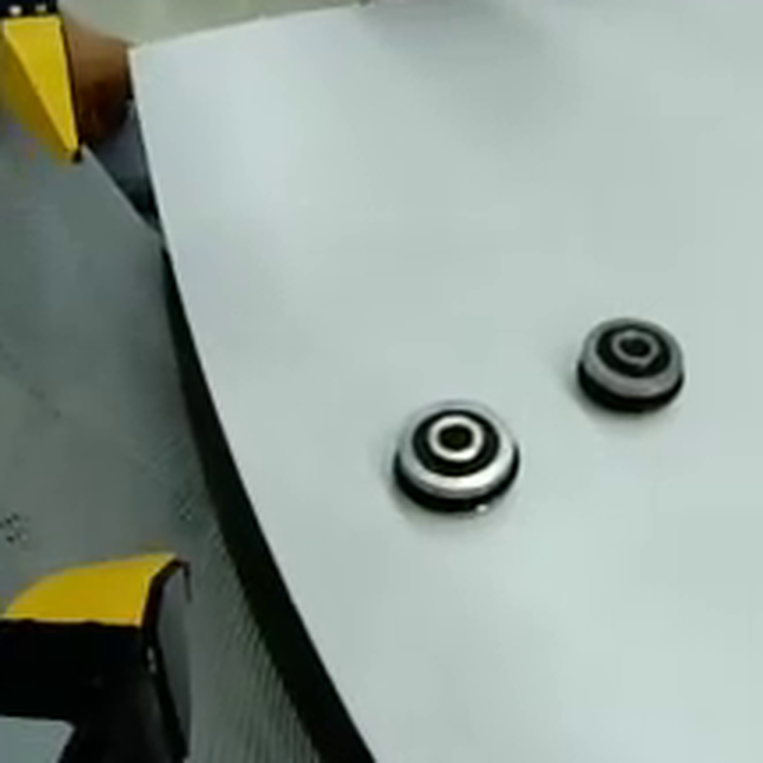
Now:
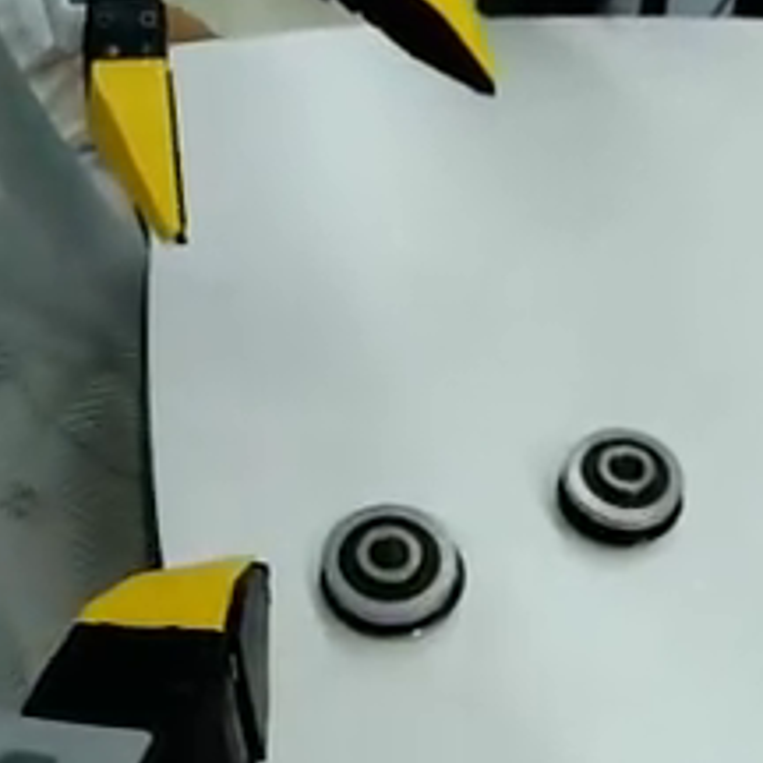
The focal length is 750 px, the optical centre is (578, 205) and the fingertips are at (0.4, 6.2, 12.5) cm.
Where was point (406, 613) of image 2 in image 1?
[475, 486]
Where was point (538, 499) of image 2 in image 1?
[562, 383]
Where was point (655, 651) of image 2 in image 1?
[683, 498]
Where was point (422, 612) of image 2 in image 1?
[488, 486]
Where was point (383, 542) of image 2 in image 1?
[449, 429]
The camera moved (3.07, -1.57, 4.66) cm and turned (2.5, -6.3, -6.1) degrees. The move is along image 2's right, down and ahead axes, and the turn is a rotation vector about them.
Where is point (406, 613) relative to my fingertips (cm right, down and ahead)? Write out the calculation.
Same point in image 1: (475, 486)
Lens distortion: too large to triangulate
Depth by eye ≈ 18.8 cm
Right of the camera ≈ -4.9 cm
Down from the camera ≈ 11.7 cm
From the fingertips = (right, down, depth) - fingertips = (-4.9, 11.7, 18.8) - (0.4, 6.2, 12.5) = (-5.3, 5.5, 6.3) cm
Would the fingertips close on that exact spot? no
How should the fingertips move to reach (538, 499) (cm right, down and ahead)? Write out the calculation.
Same point in image 1: (562, 383)
Lens distortion: large, but it mostly cancels out here
With the camera's turn undone = (562, 383) rotated by (-2.5, 6.3, 6.1) degrees = (624, 420)
Shift in x = 624 - 538 = 86 px
Pixels from centre = 624 - 578 = 46 px
Depth = (focal length × move right - pixels from centre × move ahead) / shift = (750 × 3.07 - 46 × 4.66) / 86 = (2302.5 - 214.36) / 86 = 2088.14 / 86 = 24.3 cm
Right of the camera ≈ -1.4 cm
Down from the camera ≈ 10.1 cm
From the fingertips = (right, down, depth) - fingertips = (-1.4, 10.1, 24.3) - (0.4, 6.2, 12.5) = (-1.8, 3.9, 11.8) cm
Would the fingertips close on that exact spot? no
